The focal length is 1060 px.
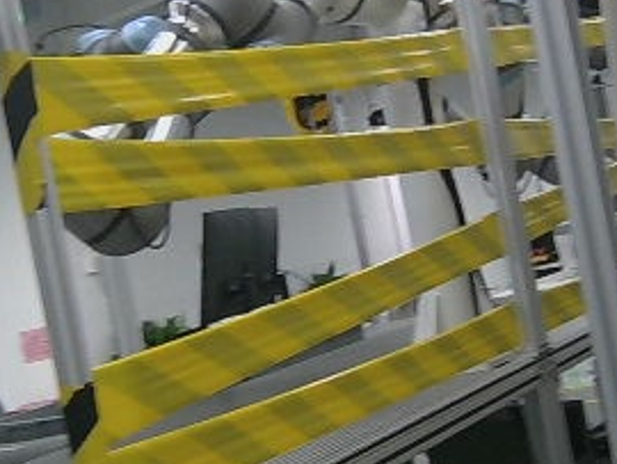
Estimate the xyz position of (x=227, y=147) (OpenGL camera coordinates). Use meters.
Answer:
(-0.116, 0.121, -1.533)

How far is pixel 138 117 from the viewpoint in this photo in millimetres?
1391

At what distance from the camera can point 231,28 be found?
180.5 cm

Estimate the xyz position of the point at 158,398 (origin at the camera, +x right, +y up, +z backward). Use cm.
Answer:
(-18.8, -21.1, -134.2)

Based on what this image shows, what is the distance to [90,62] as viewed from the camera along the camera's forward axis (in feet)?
4.40

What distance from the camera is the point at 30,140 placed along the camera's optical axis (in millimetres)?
1231

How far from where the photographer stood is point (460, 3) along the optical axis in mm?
2178

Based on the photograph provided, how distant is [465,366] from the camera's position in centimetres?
197.0

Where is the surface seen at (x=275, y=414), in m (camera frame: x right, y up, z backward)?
(-0.047, -0.263, -1.518)

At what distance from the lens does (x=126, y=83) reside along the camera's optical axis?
138.6 centimetres

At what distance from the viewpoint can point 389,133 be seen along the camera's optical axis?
1.90 meters

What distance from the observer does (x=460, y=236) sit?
80.28 inches
